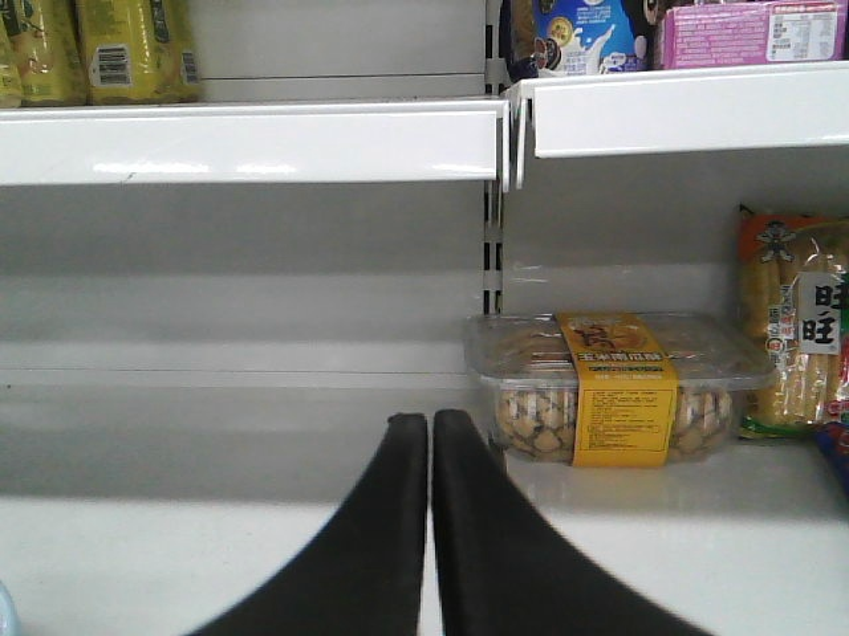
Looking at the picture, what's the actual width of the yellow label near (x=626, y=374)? 71 mm
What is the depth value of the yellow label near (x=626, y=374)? 494 mm
